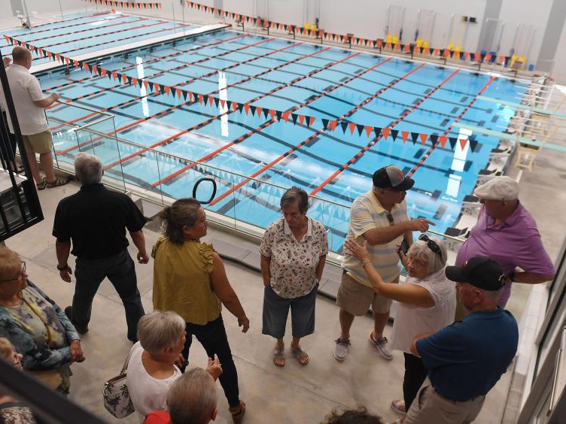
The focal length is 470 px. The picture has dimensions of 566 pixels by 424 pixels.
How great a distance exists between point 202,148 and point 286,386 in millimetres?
5958

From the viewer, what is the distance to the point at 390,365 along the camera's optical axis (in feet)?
10.8

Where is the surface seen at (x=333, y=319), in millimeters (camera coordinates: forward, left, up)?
(3721, -406, -852)

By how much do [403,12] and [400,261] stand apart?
571 inches

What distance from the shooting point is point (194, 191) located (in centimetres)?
336

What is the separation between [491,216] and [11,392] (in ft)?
8.52

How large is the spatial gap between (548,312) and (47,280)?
4.01 metres

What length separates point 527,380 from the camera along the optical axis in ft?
10.5

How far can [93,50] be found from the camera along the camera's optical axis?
1392 cm

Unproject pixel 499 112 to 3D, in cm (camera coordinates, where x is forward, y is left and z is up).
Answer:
(1062, -503, 232)

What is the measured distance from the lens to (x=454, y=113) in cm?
1054

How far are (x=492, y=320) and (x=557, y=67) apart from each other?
48.5ft

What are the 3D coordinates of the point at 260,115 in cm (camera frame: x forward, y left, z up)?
(968, 46, 198)

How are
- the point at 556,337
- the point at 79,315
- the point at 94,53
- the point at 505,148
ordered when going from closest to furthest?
1. the point at 556,337
2. the point at 79,315
3. the point at 505,148
4. the point at 94,53

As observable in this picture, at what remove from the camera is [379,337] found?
3392 mm

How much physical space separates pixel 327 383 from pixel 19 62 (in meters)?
4.06

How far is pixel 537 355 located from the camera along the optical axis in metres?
3.41

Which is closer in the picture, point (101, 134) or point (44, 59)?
point (101, 134)

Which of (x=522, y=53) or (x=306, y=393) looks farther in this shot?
(x=522, y=53)

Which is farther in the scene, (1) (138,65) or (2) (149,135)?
(1) (138,65)

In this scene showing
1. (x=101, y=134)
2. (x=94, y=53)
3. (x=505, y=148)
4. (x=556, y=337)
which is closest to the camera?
(x=556, y=337)

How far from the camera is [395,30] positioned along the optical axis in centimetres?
1577

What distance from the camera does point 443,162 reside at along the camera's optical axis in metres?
8.54
